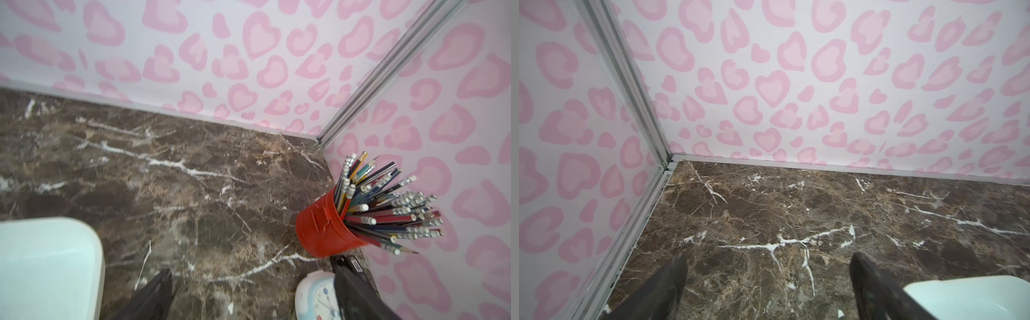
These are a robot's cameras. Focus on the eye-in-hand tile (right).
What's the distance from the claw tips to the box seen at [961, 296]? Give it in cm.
41.6 cm.
